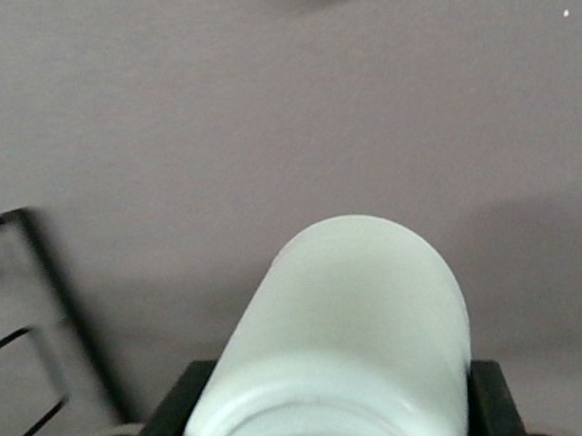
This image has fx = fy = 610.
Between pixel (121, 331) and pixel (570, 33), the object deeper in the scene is pixel (121, 331).
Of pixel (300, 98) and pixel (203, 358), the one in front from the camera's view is pixel (300, 98).
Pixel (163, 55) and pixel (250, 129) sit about 5.2 cm from each other.
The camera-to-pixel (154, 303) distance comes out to 31.2 cm.
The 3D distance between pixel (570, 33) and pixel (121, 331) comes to 25.4 cm.
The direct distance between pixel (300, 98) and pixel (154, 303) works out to 12.5 cm.
